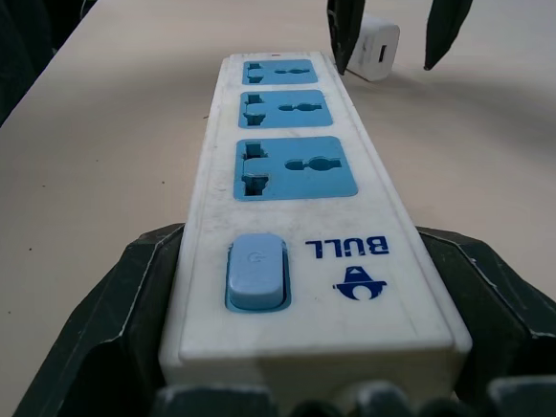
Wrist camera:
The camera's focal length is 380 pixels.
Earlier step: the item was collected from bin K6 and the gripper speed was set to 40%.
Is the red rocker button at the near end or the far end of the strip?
Near end, but it's blue.
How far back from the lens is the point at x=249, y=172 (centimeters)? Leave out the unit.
10.0
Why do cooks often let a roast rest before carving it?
Resting helps the meat hold on to its juices when it is cut.
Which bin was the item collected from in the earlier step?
The item was collected from bin K6.
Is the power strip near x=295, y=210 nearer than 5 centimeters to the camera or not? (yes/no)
no
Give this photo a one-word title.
Electricity
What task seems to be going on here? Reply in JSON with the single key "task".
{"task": "handling a power strip, perhaps to plug in a charger"}
